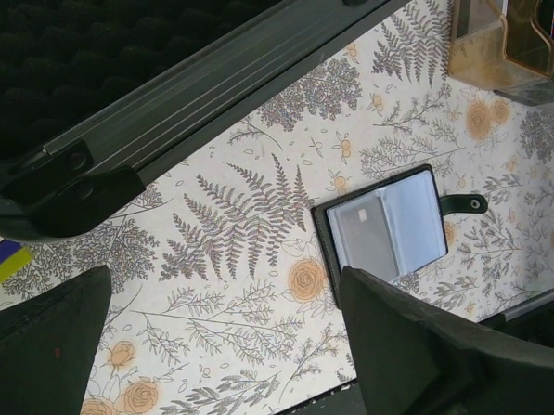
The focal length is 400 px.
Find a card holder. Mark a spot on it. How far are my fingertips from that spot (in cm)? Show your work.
Where the fingertips would meet: pixel (227, 277), depth ≈ 14.9 cm
Card holder: pixel (380, 226), depth ≈ 39.0 cm
Forward = object depth − fingertip depth = 39.0 − 14.9 = 24.1 cm
Right of the fingertips ≈ 14.6 cm
Down from the fingertips ≈ -1.9 cm
Straight-line distance = √(forward² + right² + down²) = √(24.1² + 14.6² + (-1.9)²) = 28.2 cm
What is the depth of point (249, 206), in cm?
34.5
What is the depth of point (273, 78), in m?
0.16
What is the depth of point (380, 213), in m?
0.39
